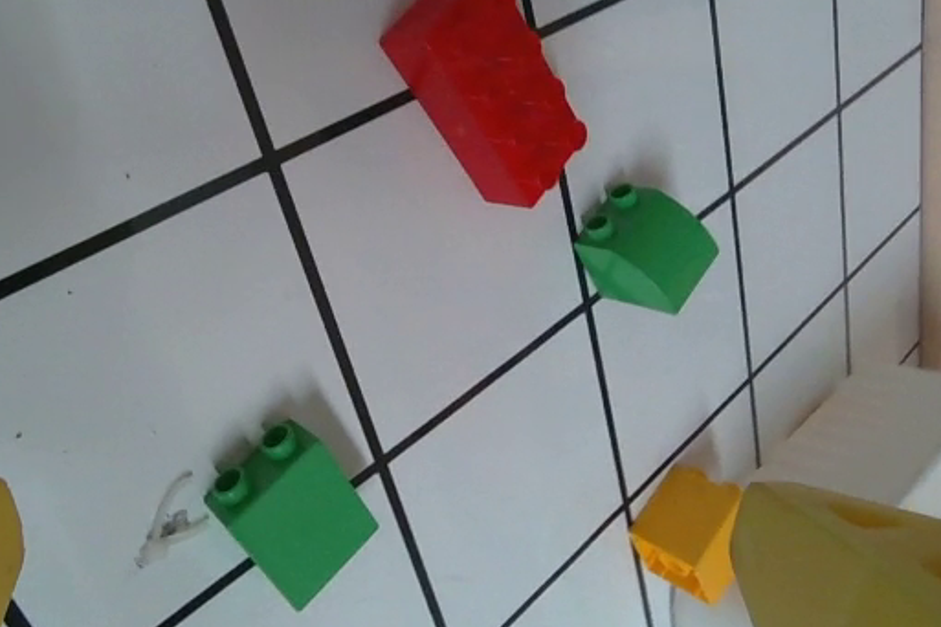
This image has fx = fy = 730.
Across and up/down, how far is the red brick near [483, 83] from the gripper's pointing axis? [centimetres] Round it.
Aligning the claw with the red brick near [483, 83] in the tool frame takes 3 centimetres right and 3 centimetres up.
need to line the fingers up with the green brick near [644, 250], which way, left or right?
The green brick near [644, 250] is positioned to the gripper's right.
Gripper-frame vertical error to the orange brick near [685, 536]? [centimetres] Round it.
For the arm to point straight at the orange brick near [685, 536], its up/down shift in gripper coordinates is 16 centimetres down.
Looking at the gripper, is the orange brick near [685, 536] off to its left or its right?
The orange brick near [685, 536] is positioned to the gripper's right.
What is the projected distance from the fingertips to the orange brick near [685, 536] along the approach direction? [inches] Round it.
Counting only the direction the gripper points, the orange brick near [685, 536] is ahead of the jaw tips by 6 inches.
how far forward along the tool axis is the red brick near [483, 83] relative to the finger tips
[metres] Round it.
The along-axis distance from the fingertips to the red brick near [483, 83] works out to 0.12 metres.
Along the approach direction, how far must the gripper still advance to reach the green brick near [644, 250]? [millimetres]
Looking down the gripper's axis, the fingertips are behind the green brick near [644, 250] by 151 millimetres.
